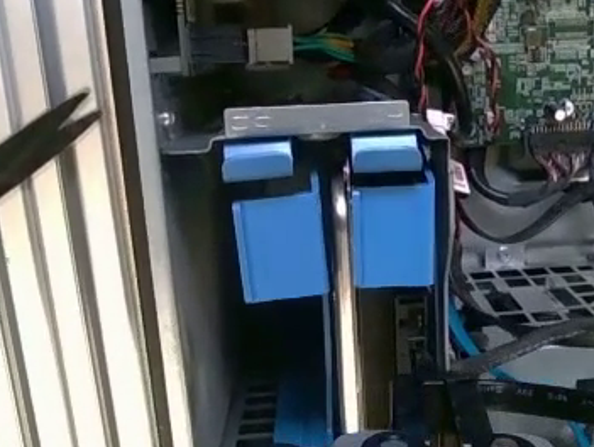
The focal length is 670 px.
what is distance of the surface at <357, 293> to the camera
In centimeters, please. Close to 17.7 centimeters.
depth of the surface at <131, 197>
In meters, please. About 0.157 meters.
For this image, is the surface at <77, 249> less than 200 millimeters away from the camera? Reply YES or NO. NO.
